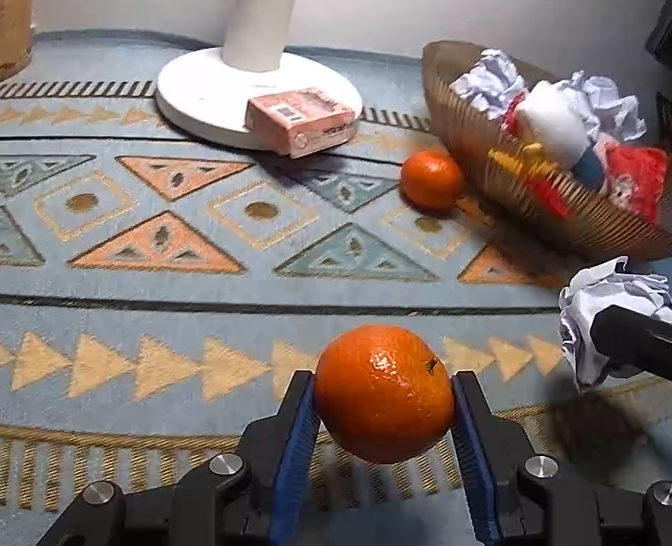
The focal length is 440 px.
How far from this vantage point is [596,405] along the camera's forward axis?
0.192 m

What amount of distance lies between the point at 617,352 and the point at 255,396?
0.438ft

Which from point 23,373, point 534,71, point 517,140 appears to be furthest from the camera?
point 534,71

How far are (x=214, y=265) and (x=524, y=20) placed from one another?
0.408m

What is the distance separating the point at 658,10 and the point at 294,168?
50.2cm

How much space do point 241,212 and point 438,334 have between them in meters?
0.119

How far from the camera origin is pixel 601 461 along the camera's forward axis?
0.551ft

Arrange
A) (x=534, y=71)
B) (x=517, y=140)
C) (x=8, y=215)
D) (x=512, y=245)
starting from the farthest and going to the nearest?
(x=534, y=71) → (x=512, y=245) → (x=517, y=140) → (x=8, y=215)

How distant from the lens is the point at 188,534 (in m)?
0.058

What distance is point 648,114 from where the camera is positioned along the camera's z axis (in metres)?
0.475

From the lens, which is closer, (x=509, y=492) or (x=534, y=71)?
(x=509, y=492)

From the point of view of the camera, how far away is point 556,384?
7.74 inches

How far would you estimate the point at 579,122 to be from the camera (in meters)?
0.219

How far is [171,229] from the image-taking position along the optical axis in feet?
0.673

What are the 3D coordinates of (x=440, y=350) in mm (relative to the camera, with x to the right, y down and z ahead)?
(48, 36, 195)

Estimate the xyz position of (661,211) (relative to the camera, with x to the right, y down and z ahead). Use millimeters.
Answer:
(290, -56, 309)

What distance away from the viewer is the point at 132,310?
0.553 ft

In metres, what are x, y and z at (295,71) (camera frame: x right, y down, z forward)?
(-0.036, -0.165, 0.331)

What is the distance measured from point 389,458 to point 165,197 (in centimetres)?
17.9

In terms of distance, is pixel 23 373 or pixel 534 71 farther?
pixel 534 71

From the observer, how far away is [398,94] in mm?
390

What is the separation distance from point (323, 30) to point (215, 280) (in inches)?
11.74

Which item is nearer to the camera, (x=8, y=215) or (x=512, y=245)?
(x=8, y=215)
